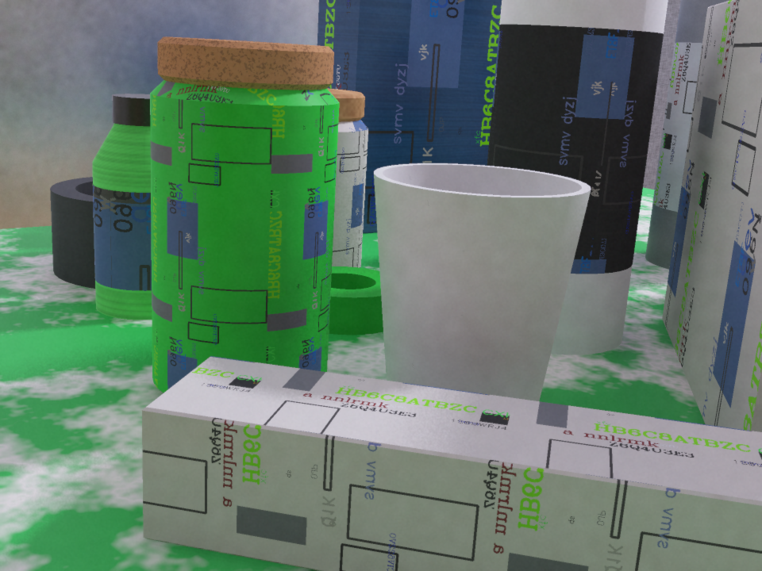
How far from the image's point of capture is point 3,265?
52.8 cm

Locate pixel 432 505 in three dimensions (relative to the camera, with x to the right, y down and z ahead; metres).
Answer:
(0.013, 0.056, 0.231)

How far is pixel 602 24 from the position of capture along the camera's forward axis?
1.283 ft

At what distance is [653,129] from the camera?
404.0cm

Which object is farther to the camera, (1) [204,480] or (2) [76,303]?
(2) [76,303]

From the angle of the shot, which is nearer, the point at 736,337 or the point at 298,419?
the point at 298,419

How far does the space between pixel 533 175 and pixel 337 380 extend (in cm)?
12.0

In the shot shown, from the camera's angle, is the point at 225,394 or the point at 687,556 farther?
the point at 225,394

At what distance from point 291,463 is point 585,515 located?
0.249ft

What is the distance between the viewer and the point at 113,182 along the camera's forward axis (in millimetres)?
427

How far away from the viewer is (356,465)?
23.3 cm

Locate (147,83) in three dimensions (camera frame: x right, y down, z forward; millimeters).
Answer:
(-216, -187, 836)

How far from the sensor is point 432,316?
0.973ft

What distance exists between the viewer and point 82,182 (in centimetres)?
53.7

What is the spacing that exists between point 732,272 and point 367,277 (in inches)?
7.70

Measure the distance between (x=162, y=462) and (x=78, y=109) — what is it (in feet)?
2.075

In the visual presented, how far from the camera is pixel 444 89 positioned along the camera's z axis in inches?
26.73
